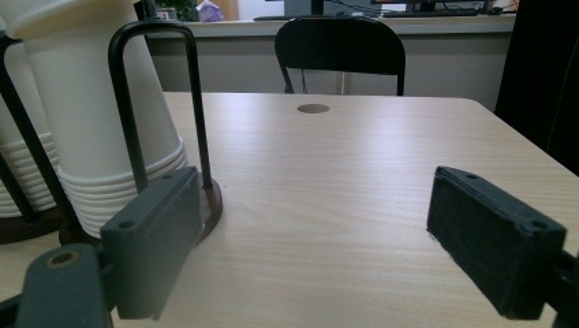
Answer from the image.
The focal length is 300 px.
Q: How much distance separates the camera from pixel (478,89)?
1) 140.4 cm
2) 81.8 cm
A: 1
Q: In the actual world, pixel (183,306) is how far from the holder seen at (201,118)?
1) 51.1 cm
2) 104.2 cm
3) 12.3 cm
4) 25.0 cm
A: 3
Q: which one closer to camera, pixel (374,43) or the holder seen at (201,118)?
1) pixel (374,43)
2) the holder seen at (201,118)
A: 2
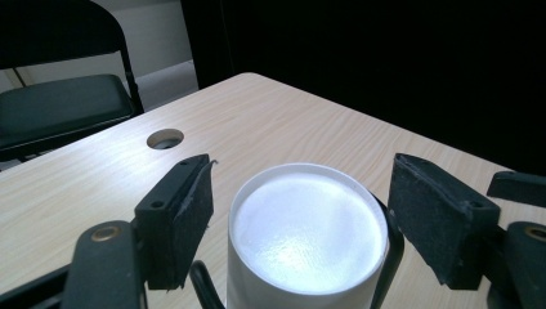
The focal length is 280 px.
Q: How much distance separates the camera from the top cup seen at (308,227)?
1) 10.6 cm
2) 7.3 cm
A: 1
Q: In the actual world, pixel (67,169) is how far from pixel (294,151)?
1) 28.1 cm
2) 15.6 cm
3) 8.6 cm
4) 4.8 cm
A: 1
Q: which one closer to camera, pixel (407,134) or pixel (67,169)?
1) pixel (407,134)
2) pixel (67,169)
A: 2
